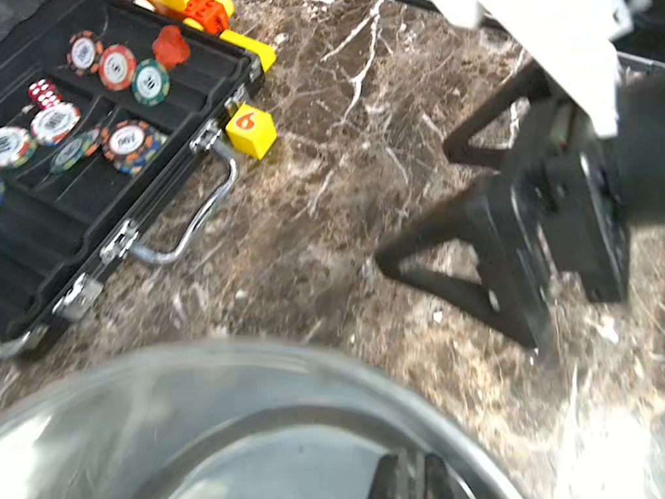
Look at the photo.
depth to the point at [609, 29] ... 13.8 centimetres
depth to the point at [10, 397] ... 35.6 centimetres
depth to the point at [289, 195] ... 39.8 centimetres
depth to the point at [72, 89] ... 45.1 centimetres
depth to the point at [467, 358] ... 32.2 centimetres
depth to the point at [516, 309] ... 14.9 centimetres
